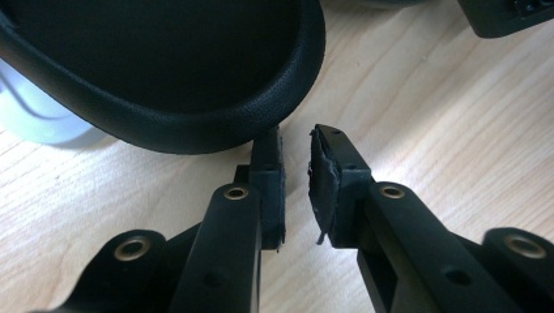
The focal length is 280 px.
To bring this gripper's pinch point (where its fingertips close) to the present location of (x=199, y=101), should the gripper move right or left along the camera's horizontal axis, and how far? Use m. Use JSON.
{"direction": "left", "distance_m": 0.025}

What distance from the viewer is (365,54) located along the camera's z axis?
0.133 meters

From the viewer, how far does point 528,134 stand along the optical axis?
0.452 ft

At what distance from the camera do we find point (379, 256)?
0.238 ft

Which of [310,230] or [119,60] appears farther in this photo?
[310,230]

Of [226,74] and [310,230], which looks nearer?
[226,74]

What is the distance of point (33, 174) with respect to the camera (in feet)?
0.373

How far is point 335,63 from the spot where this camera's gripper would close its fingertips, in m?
0.051

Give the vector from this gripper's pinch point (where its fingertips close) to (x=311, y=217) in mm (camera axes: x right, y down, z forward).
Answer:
(10, 31, 16)

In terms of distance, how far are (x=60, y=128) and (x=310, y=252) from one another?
110 mm

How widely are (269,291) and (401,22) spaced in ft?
0.455

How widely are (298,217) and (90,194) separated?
0.283 ft

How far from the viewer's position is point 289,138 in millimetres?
126

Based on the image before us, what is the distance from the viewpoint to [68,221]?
11.3 cm

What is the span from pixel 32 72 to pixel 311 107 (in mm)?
97

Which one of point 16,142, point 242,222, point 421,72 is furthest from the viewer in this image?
point 421,72

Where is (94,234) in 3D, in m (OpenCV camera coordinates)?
(-0.074, 0.031, 0.114)

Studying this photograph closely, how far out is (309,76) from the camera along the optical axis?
8.0 cm

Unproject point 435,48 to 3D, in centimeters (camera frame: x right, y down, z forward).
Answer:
(7.7, -5.3, 13.7)

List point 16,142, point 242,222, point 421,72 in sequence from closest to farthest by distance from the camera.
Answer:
point 242,222 → point 16,142 → point 421,72

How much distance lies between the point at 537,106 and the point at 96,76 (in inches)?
7.41

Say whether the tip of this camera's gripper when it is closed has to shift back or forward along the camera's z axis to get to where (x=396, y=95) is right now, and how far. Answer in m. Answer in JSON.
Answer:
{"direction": "forward", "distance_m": 0.025}

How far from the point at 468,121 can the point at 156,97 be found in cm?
13.8

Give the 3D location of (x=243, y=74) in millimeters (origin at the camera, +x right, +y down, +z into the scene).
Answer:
(-9, -22, 77)

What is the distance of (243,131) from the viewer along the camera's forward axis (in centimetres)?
7.7

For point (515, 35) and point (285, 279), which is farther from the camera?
point (515, 35)

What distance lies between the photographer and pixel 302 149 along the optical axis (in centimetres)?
12.6
